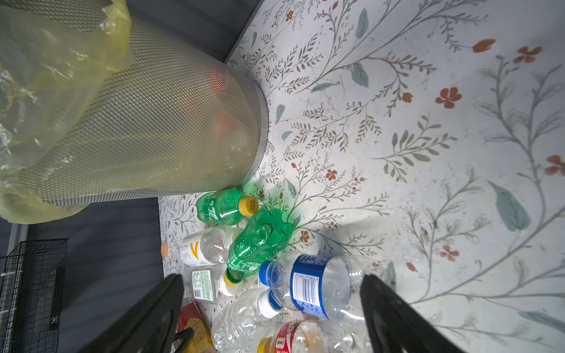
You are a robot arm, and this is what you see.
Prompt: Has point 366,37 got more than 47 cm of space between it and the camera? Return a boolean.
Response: false

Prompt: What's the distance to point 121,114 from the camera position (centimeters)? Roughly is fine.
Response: 20 cm

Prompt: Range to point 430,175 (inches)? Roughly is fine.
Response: 7 in

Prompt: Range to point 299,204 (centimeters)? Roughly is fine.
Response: 29 cm

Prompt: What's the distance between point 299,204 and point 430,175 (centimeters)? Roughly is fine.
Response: 16 cm

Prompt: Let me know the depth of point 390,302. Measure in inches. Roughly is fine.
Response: 3 in

